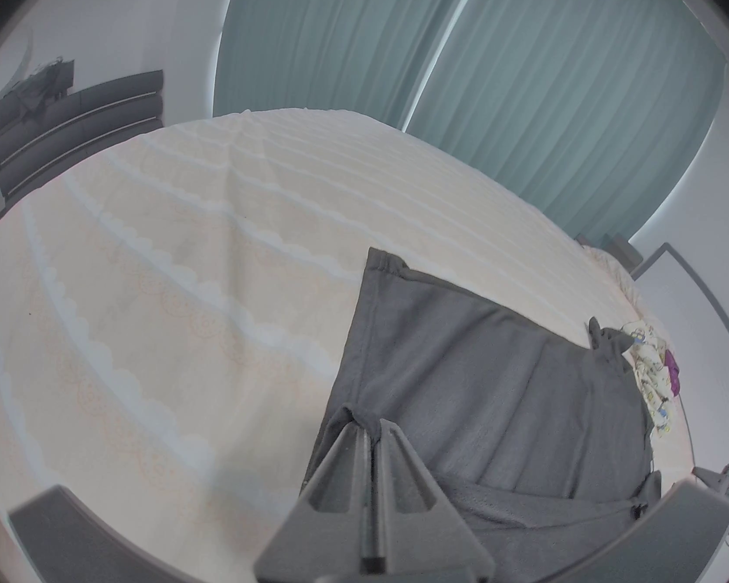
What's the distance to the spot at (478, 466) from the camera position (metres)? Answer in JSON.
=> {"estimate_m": 0.107}
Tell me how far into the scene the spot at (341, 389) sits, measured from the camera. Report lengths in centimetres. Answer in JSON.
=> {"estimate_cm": 12.2}
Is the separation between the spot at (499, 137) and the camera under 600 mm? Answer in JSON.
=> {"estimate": false}
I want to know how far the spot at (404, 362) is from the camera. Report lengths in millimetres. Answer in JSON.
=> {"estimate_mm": 143}
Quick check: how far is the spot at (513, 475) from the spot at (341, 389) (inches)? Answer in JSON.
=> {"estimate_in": 5.2}
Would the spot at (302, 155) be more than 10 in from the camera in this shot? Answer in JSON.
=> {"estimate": true}
